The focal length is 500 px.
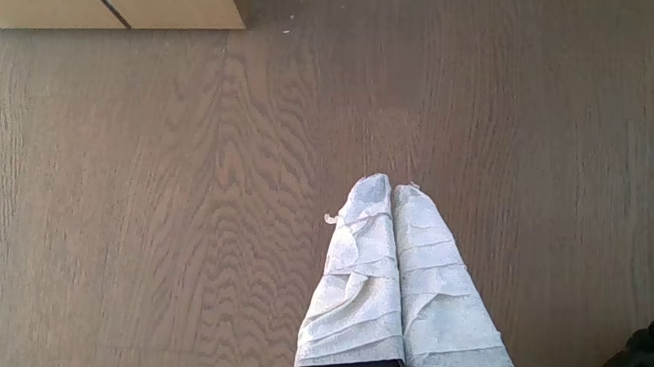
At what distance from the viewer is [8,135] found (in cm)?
70.4

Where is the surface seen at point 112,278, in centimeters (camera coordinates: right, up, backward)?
(-28.3, -12.7, -65.8)

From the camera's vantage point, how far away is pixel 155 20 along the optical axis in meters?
0.685

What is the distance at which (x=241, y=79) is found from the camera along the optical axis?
27.90 inches

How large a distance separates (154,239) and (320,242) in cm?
22.2

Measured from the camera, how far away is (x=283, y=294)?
645mm

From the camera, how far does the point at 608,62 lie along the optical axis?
2.263 ft

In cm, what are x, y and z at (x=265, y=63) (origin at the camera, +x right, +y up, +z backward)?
(-8.5, 16.7, -71.2)

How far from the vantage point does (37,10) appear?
665 millimetres

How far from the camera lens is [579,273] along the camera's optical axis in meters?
0.636

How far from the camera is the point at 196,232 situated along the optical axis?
0.666 meters

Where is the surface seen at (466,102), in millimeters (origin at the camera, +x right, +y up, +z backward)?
(192, 110, -689)

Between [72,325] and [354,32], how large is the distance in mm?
551

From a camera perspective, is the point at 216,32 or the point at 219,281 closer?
the point at 219,281

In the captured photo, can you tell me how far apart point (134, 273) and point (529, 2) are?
0.661m

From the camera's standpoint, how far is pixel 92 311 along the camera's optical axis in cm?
65.1

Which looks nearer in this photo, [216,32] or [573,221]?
[573,221]

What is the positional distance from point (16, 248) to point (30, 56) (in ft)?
0.896

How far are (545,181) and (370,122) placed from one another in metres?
0.248

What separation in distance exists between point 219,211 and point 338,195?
160 mm
